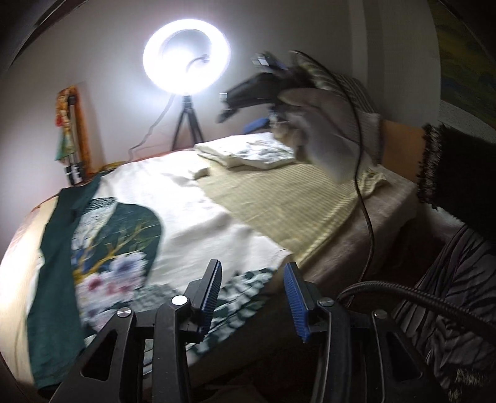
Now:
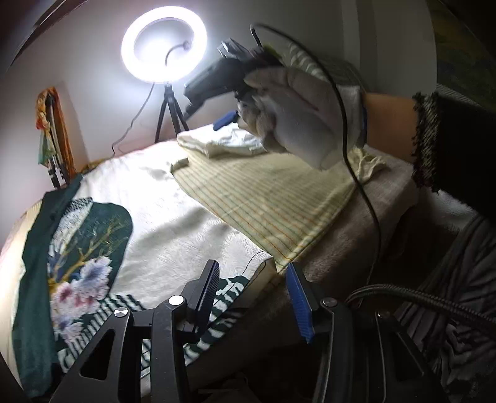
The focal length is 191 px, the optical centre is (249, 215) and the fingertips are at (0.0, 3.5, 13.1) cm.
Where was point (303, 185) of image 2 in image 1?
[313, 198]
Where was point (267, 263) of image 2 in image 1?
[288, 258]
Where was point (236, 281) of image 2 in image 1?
[263, 273]
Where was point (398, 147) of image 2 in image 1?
[406, 168]
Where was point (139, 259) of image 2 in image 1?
[173, 255]
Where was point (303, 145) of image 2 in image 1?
[328, 162]
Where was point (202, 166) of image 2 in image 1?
[222, 176]
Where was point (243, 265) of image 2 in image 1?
[268, 260]
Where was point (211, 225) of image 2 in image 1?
[237, 228]
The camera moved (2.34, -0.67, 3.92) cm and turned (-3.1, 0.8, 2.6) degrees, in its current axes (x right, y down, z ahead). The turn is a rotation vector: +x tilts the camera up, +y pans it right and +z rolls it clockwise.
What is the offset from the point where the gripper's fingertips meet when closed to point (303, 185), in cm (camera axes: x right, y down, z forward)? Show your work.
Same point in image 1: (313, 198)
Lens distortion: small
With the camera's turn undone = (313, 198) rotated by (3.1, -0.8, -2.6) degrees = (309, 185)
Shift in x = 309 - 303 = 6 px, too small to triangulate
Depth ≈ 27.0 cm
Right of the camera ≈ 7.8 cm
Down from the camera ≈ -4.3 cm
From the fingertips = (right, down, depth) - fingertips = (7.8, -4.3, 27.0) - (0.0, 3.5, 13.1) = (7.8, -7.8, 13.9) cm
Would the fingertips close on that exact spot? no
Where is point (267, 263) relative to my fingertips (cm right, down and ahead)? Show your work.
Same point in image 1: (288, 258)
Lens distortion: too large to triangulate
Depth ≈ 14.4 cm
Right of the camera = (x - centre x) * depth / focal length = (267 - 249) * 14.4 / 191 = 1.4 cm
Down from the camera = (y - centre y) * depth / focal length = (263 - 215) * 14.4 / 191 = 3.6 cm
From the fingertips = (right, down, depth) - fingertips = (1.4, 3.6, 14.4) - (0.0, 3.5, 13.1) = (1.4, 0.1, 1.3) cm
Would the fingertips close on that exact spot? maybe
